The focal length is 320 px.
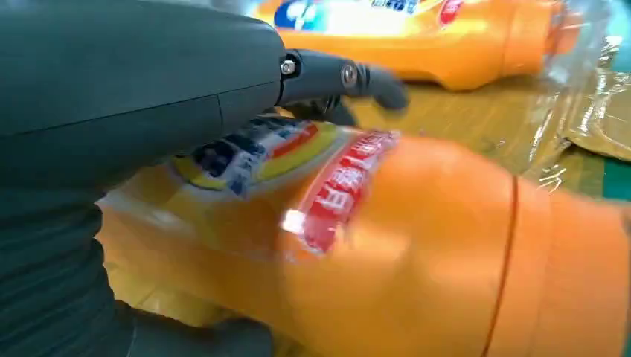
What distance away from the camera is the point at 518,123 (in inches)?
8.70

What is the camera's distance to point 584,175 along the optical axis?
6.81 inches

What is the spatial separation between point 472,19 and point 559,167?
132 millimetres

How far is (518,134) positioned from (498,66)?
0.07 meters

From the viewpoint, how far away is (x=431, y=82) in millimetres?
294

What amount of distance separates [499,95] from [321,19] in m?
0.17

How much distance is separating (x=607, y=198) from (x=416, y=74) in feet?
0.55

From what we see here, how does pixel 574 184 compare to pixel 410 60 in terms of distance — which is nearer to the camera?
pixel 574 184

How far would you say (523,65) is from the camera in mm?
247

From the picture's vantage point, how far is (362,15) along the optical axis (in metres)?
0.28

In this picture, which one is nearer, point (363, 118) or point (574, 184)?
point (574, 184)

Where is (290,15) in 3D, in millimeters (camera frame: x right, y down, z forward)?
(-30, -160, 308)

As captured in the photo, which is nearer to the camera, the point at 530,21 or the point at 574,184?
the point at 574,184

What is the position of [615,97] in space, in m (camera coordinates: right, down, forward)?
(0.205, -0.058, 0.219)

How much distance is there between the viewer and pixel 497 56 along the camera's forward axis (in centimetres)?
24.5

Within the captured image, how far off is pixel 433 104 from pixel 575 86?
0.10 meters

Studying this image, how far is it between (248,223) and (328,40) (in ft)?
0.79

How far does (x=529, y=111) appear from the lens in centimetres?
23.0

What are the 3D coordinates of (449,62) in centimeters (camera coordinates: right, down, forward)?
(10.4, -9.5, 25.6)

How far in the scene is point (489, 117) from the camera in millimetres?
234

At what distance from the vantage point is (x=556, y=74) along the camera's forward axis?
26.0 centimetres
